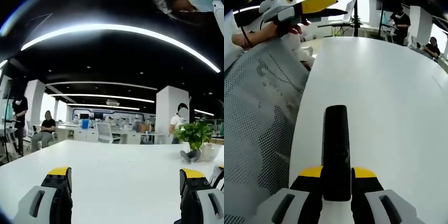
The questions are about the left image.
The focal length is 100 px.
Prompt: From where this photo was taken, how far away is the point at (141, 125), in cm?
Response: 294.7 centimetres

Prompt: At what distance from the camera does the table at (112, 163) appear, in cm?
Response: 54.6 centimetres

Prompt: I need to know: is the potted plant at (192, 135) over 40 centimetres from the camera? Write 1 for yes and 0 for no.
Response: 1

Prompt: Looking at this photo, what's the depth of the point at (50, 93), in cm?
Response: 388.7 centimetres

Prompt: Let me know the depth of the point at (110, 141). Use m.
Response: 2.045 metres

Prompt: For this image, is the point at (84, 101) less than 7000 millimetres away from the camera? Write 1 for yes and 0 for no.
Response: 1

